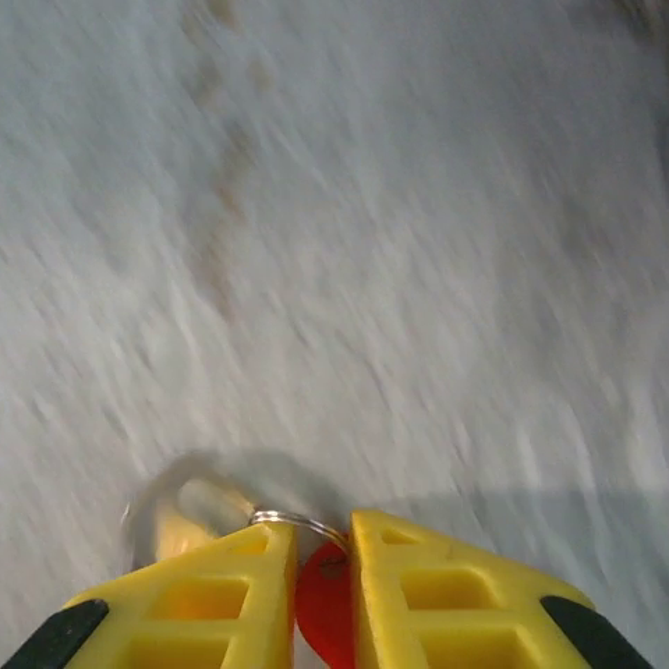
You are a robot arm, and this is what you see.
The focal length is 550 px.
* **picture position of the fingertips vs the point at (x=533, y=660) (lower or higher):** higher
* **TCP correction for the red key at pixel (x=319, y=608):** left: 0.0 inches and down: 0.4 inches
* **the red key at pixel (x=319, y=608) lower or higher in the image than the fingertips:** lower
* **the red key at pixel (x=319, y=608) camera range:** 3.7 inches
